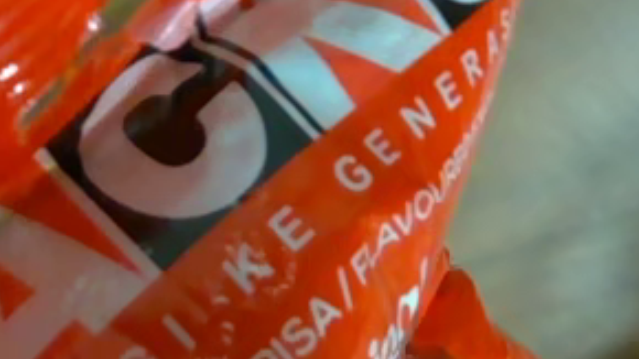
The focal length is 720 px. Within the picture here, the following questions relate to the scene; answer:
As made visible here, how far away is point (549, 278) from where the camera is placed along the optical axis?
0.733 ft

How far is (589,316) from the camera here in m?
0.229

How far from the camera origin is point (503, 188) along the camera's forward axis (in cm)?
21.2

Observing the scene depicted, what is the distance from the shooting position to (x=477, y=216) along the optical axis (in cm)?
21.5

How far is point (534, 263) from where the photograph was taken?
221mm

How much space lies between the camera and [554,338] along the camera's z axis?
9.06 inches

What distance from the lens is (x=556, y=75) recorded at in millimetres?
204
